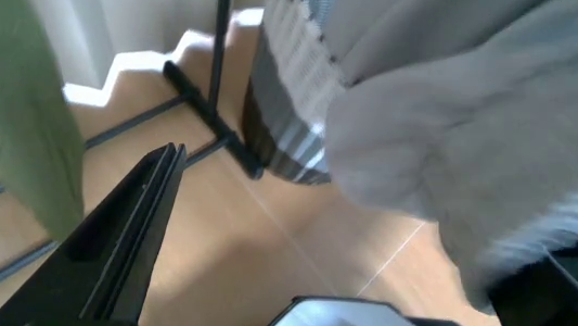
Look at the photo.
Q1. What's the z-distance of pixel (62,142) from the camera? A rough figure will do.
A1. 13 in

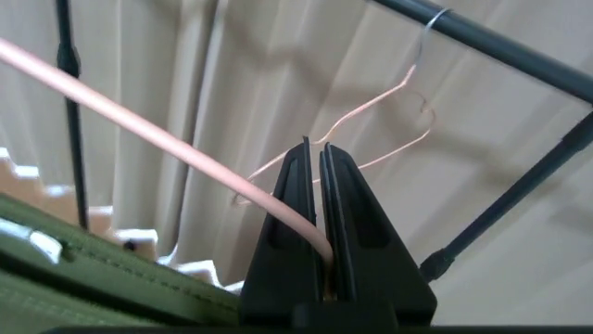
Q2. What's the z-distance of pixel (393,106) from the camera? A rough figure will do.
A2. 25 in

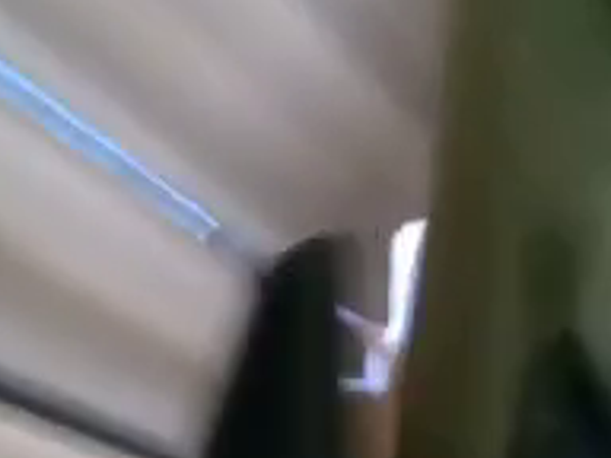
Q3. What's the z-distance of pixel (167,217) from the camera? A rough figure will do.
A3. 38 in

